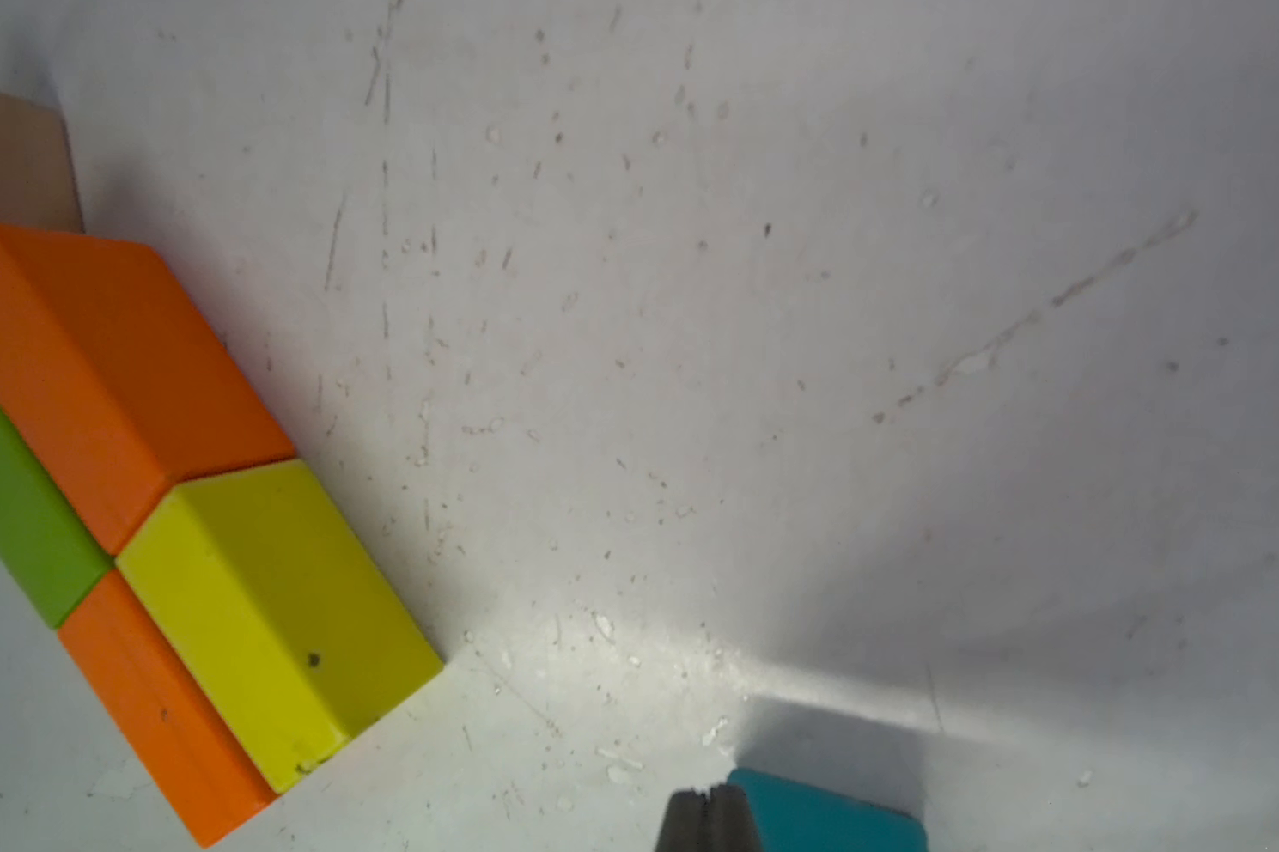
> How far away from the viewer does the green block seen at (38, 537) sit (inches)? Use a full sentence.
Looking through the camera, the green block seen at (38, 537) is about 5.1 inches away.
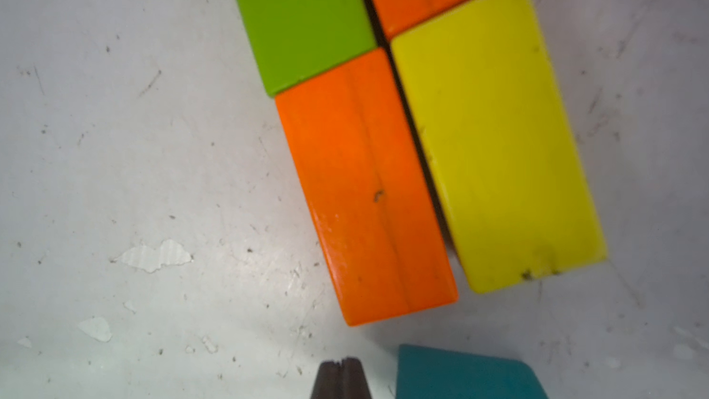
> How far away from the viewer does the yellow block sit (inches)? Use a full sentence.
Looking through the camera, the yellow block is about 2.8 inches away.
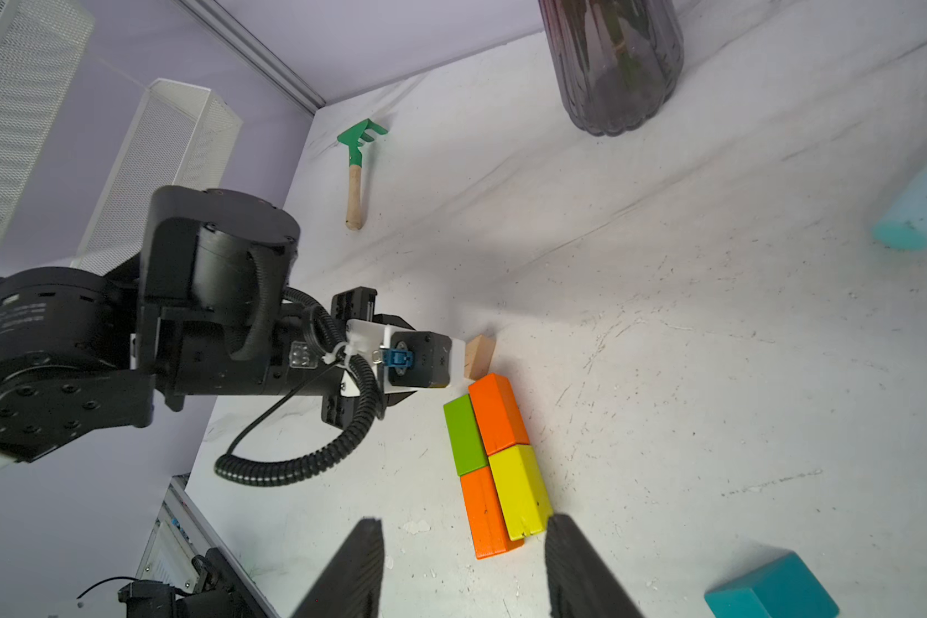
> How far away from the viewer does the green block seen at (468, 450) sit (inches)? Use a full sentence.
Looking through the camera, the green block seen at (468, 450) is about 12.7 inches away.
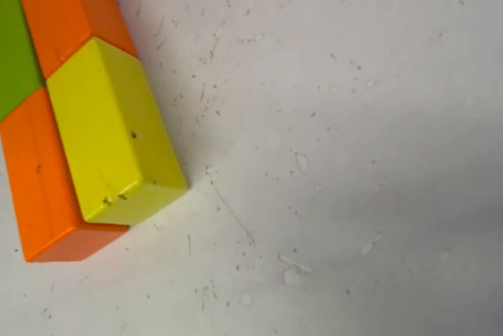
> How far away from the viewer does the yellow block seen at (124, 167) sit (inches)? Use a full sentence.
Looking through the camera, the yellow block seen at (124, 167) is about 6.3 inches away.
